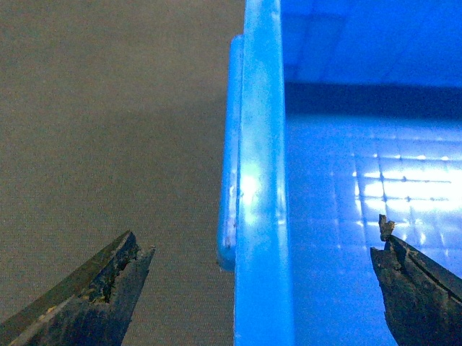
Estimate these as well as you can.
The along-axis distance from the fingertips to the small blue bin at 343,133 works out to twenty centimetres.
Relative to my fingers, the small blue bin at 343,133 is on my right.
